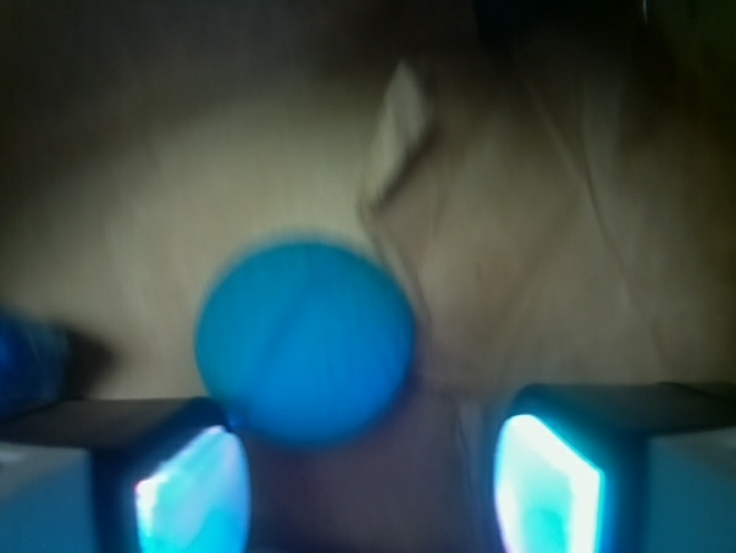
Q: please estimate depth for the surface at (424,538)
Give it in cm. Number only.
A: 8.8
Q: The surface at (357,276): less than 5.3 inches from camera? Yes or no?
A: Yes.
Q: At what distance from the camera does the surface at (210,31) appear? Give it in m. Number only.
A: 0.092
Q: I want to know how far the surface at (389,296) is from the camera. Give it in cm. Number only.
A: 6.8
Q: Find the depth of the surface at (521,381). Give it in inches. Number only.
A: 3.6
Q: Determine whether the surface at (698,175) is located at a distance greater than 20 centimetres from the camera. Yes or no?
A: No.
